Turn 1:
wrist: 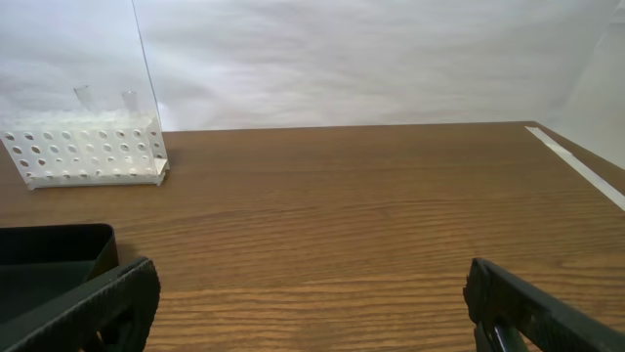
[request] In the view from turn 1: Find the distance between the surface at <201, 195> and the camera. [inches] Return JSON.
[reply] {"estimate_in": 17.1}
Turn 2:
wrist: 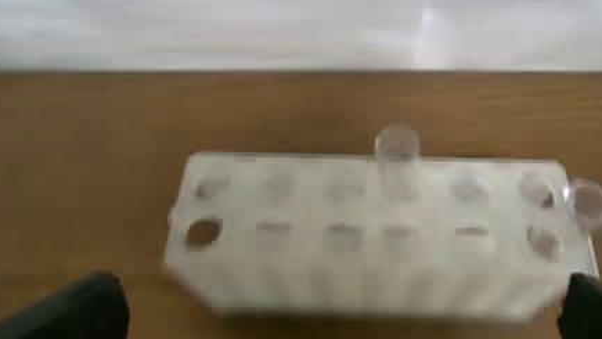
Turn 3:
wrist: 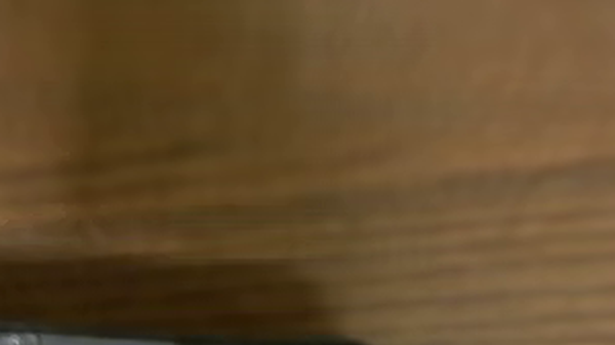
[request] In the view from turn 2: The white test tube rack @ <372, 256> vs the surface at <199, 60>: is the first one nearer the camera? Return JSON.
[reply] {"estimate": true}
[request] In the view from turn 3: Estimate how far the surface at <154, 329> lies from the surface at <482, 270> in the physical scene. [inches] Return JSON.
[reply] {"estimate_in": 5.1}
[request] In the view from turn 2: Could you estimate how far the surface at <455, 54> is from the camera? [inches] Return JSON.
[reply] {"estimate_in": 14.0}
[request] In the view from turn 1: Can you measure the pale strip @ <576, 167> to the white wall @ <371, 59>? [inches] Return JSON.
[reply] {"estimate_in": 15.4}
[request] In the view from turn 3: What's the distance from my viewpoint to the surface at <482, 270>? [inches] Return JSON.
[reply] {"estimate_in": 10.8}
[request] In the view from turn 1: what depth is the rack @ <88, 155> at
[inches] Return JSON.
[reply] {"estimate_in": 16.8}
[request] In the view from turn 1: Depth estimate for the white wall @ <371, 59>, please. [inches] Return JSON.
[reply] {"estimate_in": 23.0}
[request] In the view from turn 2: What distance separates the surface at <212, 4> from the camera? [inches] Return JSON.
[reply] {"estimate_in": 13.3}
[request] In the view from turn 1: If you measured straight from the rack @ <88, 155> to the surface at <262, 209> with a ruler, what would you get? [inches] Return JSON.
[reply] {"estimate_in": 9.8}
